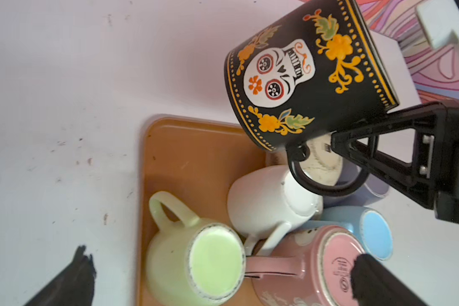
Input: Put a dot at the midpoint of the pale yellow-green ceramic mug at column 194, row 257 and the round white mug at column 270, row 205: is the round white mug at column 270, row 205 to the dot's right or left?
(A) left
(B) right
Output: B
Input: For someone standing opposite the camera and facing it, is the pale yellow-green ceramic mug at column 194, row 257 to their left or right of the round white mug at column 270, row 205?
(A) left
(B) right
Output: B
Input: Which of the black mug at column 307, row 81 or the round white mug at column 270, row 205 could a straight wire from the camera reach only using the longer length?
(A) the black mug
(B) the round white mug
Output: B
